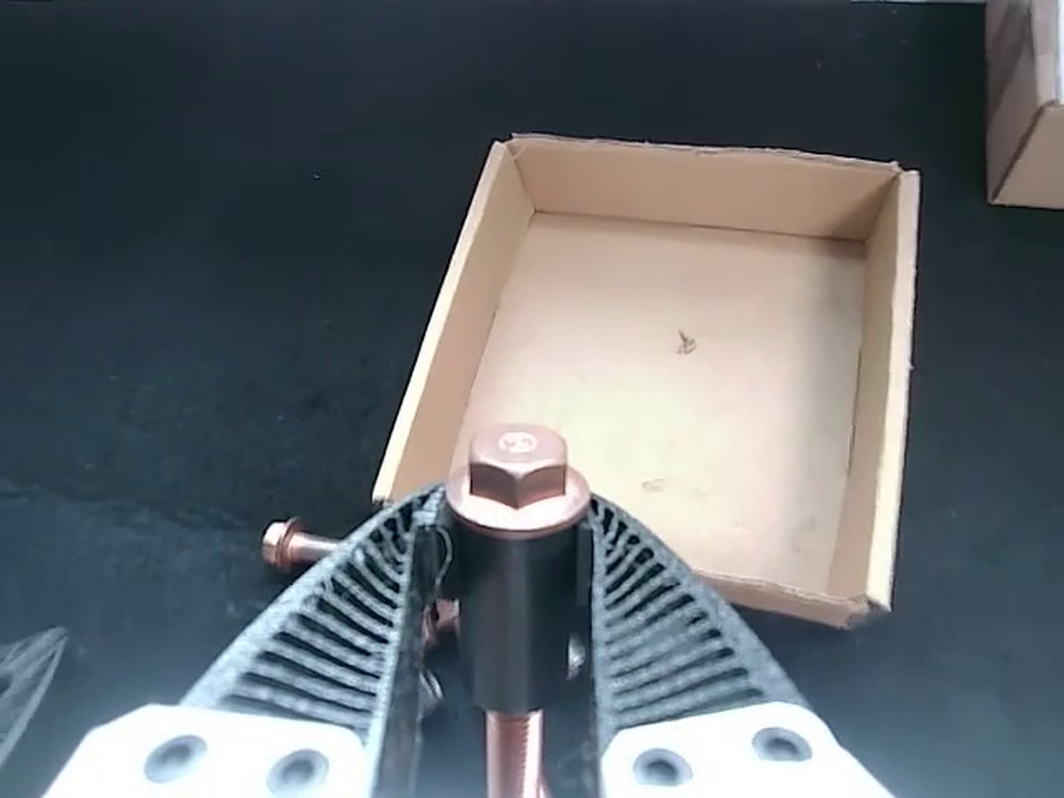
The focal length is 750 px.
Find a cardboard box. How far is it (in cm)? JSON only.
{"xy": [689, 308], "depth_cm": 29.2}
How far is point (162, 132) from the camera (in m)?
0.389
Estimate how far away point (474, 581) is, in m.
0.119
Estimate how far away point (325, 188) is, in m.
0.352
